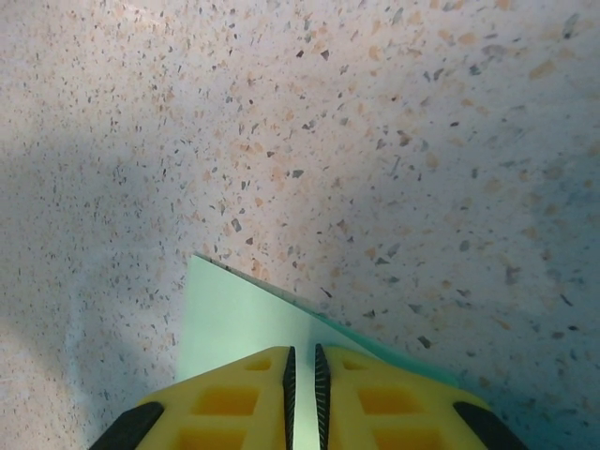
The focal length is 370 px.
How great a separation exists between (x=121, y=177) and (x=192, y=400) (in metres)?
0.125

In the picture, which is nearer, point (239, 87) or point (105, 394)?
point (239, 87)

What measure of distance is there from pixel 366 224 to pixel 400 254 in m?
0.011

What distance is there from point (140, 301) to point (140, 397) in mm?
41

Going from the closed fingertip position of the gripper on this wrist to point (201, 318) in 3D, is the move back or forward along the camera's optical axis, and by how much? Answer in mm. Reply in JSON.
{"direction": "forward", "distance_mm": 35}

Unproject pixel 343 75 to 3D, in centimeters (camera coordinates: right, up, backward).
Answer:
(1.1, 3.8, -9.1)

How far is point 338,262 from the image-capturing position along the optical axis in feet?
0.306

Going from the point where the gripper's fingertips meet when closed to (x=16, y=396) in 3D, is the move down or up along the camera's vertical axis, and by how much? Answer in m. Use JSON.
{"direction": "down", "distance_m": 0.086}

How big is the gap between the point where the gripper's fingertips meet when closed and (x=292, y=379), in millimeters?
9

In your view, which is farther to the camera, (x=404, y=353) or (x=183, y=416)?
(x=404, y=353)

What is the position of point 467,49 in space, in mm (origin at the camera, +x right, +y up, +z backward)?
(34, 36, -73)

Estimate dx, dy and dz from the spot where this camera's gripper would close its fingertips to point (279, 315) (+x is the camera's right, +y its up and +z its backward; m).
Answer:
(-0.008, 0.010, -0.013)

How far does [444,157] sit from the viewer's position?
7.7 cm

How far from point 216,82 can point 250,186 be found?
3.9 centimetres

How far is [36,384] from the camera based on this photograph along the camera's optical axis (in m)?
0.236

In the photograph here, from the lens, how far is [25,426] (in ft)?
0.820

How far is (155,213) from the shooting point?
0.145 metres

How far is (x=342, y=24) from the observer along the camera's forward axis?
0.298 ft

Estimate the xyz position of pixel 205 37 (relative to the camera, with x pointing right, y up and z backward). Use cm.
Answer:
(-3.2, 6.5, -12.3)

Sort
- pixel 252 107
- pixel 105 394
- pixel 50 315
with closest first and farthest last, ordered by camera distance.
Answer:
1. pixel 252 107
2. pixel 105 394
3. pixel 50 315

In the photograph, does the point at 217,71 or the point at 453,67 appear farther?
the point at 217,71

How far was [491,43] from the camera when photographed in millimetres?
71

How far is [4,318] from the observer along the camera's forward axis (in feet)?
0.909

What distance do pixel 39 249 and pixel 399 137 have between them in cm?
23.7

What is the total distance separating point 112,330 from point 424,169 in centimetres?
15.8

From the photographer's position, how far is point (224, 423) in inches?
2.26

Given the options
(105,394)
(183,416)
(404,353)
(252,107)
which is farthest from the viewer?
(105,394)
